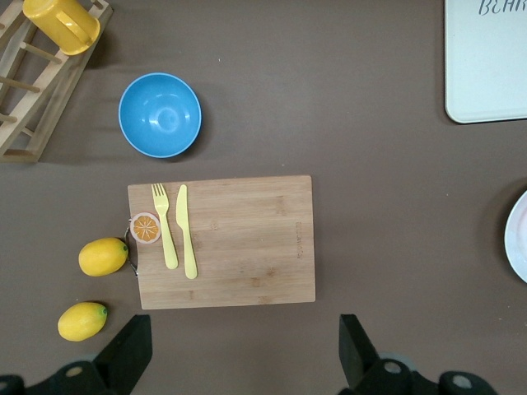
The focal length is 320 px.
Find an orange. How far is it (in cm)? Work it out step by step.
Location: (145, 228)
Edge pixels: (145, 212), (145, 243)
Size in the image = 243 - 212 = 31 px
Real size ~ 5.5 cm
Depth = focal length * real size / size in the image = 320 * 5.5 / 31 = 56.8 cm
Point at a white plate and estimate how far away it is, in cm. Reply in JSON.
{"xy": [513, 248], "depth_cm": 57.1}
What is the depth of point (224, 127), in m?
0.57
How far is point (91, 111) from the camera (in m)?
0.56
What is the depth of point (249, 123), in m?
0.57
